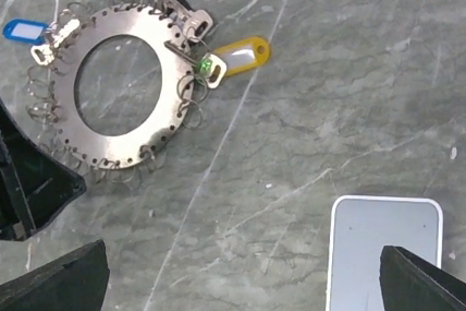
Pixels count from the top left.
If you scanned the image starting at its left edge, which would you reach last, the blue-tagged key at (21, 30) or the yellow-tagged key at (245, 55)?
the yellow-tagged key
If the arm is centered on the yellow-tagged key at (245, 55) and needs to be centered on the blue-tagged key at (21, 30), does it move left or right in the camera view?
left
